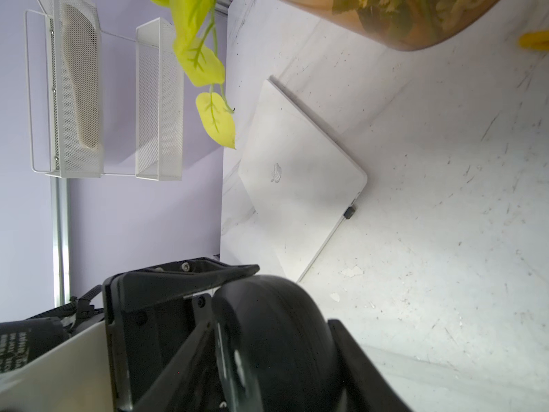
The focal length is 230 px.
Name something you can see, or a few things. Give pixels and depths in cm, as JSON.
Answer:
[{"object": "closed white laptop", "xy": [298, 178], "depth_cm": 36.6}, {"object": "wireless mouse receiver", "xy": [350, 213], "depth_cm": 28.6}]

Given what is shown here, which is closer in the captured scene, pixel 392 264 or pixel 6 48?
pixel 392 264

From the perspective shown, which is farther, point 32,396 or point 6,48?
point 6,48

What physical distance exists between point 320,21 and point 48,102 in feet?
1.932

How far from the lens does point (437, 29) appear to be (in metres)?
0.195

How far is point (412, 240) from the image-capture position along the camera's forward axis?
234mm

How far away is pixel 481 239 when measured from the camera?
0.625 ft

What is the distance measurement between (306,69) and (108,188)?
0.555 m

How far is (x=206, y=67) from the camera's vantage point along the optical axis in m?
0.130

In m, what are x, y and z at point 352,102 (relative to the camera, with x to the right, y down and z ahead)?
(0.097, -0.121, 0.289)

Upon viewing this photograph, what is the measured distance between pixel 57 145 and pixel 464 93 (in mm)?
674

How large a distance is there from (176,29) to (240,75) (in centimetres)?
51.3

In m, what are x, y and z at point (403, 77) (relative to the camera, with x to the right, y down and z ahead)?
(0.131, -0.123, 0.238)

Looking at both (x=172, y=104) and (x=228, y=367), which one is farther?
(x=172, y=104)

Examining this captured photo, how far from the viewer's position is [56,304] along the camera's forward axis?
55.7cm

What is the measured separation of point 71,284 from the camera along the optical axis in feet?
1.896

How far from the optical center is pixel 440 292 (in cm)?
21.6

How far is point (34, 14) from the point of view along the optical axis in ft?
1.505
